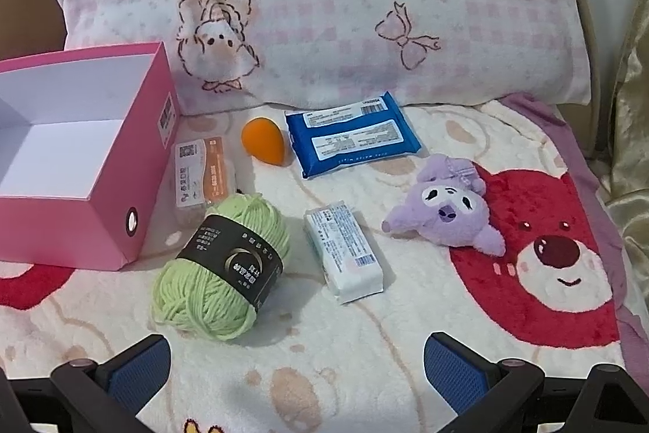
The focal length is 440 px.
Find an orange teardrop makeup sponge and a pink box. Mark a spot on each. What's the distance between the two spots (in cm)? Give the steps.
Orange teardrop makeup sponge: pixel (261, 138), depth: about 42.9 cm
Pink box: pixel (41, 159), depth: about 45.7 cm
Offset across the image: about 27.6 cm
Depth offset = 45.7 - 42.9 = 2.8 cm
Total distance = sqrt(offset across the image^2 + depth offset^2) = sqrt(27.6^2 + 2.8^2) = 27.7 cm
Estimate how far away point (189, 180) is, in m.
0.399
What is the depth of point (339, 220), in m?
0.383
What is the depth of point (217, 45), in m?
0.438
